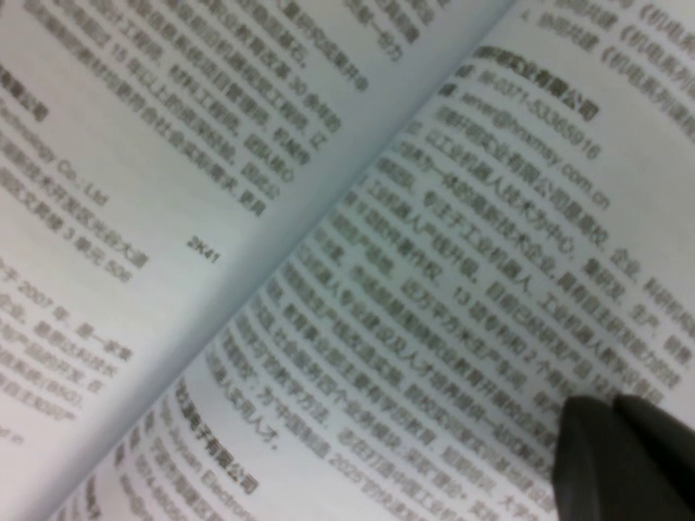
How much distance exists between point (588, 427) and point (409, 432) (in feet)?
0.105

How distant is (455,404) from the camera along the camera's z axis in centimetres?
12.1

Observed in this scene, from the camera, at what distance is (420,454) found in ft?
0.399

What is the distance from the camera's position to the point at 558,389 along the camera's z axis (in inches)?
4.73

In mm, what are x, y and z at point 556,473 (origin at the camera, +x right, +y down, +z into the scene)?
(38, 36, 118)

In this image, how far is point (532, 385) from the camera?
12.1 cm

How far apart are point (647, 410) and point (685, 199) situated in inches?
1.59

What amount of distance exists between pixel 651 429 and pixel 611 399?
17mm

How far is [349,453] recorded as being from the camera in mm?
123

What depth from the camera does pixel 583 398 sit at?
0.382ft

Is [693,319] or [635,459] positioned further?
[693,319]

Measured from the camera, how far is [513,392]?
121 mm

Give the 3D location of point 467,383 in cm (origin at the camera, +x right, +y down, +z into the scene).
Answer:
(2.2, 2.0, 12.1)

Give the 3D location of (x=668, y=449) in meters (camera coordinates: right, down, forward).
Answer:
(0.047, 0.025, 0.096)

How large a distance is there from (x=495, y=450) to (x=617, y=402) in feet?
0.075

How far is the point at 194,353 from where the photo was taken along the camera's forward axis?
14.2 centimetres

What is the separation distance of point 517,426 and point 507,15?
0.081m

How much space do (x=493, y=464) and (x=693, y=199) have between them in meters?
0.061

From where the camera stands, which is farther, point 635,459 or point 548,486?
point 548,486

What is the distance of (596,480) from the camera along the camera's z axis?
0.294ft
